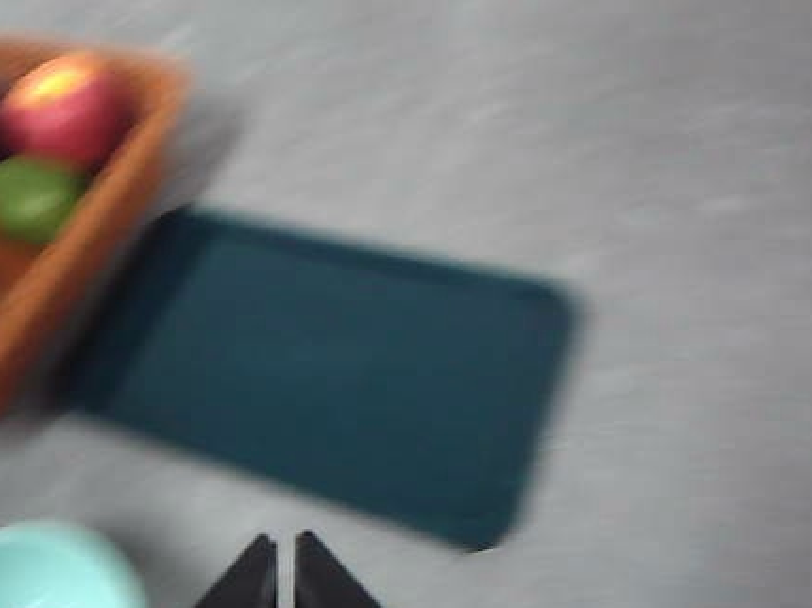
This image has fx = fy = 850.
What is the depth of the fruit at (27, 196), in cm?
51.6
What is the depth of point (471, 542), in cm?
39.5
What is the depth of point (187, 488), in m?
0.444
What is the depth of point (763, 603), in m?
0.363
